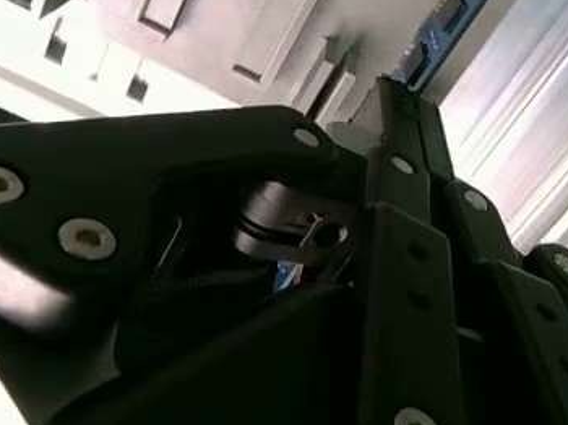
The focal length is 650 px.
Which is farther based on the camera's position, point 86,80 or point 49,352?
point 86,80

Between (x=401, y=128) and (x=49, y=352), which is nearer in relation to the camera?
(x=49, y=352)

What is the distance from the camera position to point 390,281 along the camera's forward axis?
86 millimetres

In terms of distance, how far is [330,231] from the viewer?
0.379 feet

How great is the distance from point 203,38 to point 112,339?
223 mm

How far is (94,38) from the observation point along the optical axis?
0.969 ft

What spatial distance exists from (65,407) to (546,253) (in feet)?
0.296

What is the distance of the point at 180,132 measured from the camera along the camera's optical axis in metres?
0.100

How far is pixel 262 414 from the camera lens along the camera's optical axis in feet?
0.226

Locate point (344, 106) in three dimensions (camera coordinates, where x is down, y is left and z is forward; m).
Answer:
(-0.049, -0.028, 0.293)

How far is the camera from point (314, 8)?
0.877 ft

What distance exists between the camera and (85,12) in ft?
0.927

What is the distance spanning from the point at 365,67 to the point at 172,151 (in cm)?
20.0

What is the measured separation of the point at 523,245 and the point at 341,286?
0.269 metres

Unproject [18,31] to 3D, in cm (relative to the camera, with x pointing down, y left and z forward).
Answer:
(-8.2, 11.9, 29.9)

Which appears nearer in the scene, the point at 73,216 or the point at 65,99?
the point at 73,216

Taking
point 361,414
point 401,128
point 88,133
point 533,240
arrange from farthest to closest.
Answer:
1. point 533,240
2. point 401,128
3. point 88,133
4. point 361,414

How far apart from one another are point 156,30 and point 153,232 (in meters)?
0.206

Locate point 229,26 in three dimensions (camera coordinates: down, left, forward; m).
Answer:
(-0.080, 0.023, 0.276)

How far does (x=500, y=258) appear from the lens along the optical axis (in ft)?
0.362

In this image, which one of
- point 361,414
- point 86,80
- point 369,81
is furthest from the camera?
point 86,80

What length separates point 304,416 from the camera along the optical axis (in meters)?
0.071
